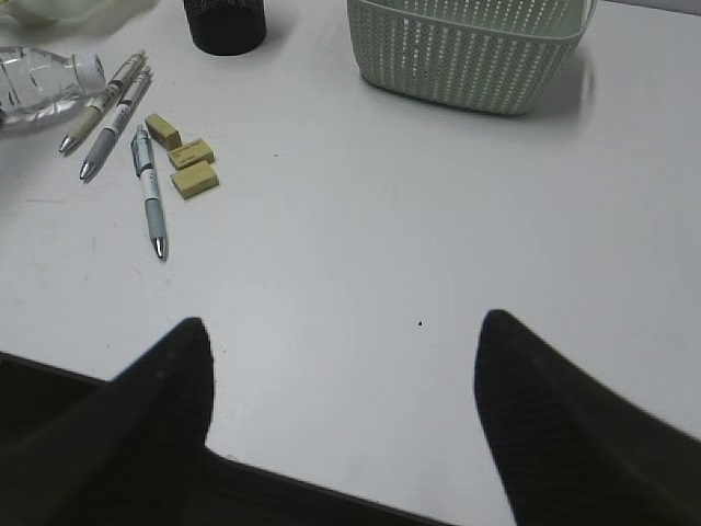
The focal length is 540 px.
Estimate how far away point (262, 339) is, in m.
0.359
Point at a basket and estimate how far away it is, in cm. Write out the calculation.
Location: (470, 55)
Edges: (355, 57), (569, 57)
Size in pixels = 569 - 355 = 214 px
True size: about 18.0 cm
Depth = focal length * true size / size in pixels = 540 * 18.0 / 214 = 45.4 cm
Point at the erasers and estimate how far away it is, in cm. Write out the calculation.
Location: (180, 164)
Edges: (170, 158), (211, 149)
Size in pixels = sqrt((211 - 170)^2 + (158 - 149)^2) = 42 px
True size: about 3.3 cm
Depth = focal length * true size / size in pixels = 540 * 3.3 / 42 = 42.4 cm
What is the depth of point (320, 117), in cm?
48.5
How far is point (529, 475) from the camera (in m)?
0.094
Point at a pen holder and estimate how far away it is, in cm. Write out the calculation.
Location: (226, 27)
Edges: (190, 27), (266, 27)
Size in pixels = 266 - 190 = 76 px
True size: about 7.4 cm
Depth = focal length * true size / size in pixels = 540 * 7.4 / 76 = 52.6 cm
